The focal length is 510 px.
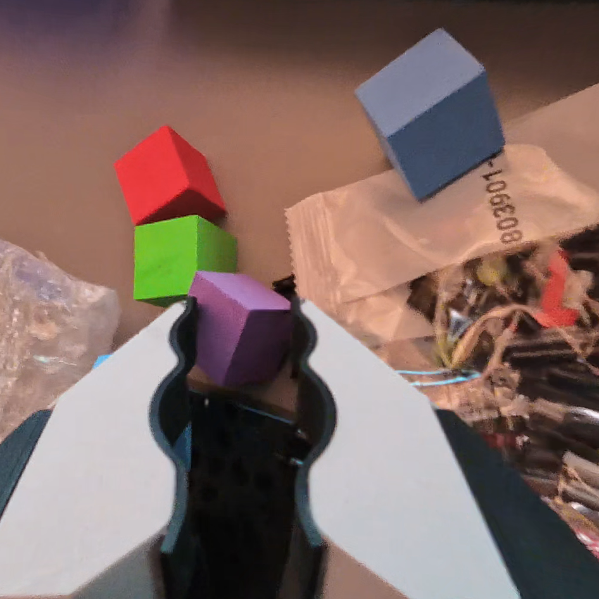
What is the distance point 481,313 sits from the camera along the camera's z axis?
5.60 inches

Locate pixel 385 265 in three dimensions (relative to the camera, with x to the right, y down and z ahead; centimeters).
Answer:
(2.4, -0.8, 15.4)

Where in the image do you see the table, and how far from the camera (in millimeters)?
(44, 68), 236 millimeters

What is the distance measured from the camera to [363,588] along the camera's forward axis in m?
0.06

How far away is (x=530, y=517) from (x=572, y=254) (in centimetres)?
8.4

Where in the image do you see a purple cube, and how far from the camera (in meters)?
(238, 327), 0.140 meters

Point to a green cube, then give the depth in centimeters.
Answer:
(182, 255), 16.0 centimeters

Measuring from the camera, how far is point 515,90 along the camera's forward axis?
15.8 centimetres

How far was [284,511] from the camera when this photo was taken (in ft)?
0.46

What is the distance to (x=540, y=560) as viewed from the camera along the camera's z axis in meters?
0.07

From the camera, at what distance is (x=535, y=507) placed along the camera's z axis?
2.98 inches

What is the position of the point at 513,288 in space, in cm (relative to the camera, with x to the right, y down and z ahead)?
(5.5, -0.1, 14.1)

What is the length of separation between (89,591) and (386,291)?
0.376 feet

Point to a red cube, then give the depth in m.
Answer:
[165,173], 0.168 m

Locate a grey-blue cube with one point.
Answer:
[432, 113]

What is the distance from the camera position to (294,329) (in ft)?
0.41

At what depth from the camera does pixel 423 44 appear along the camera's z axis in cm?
14.6

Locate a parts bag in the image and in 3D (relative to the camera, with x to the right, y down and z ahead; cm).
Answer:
[590, 377], at (7.0, 2.0, 13.1)
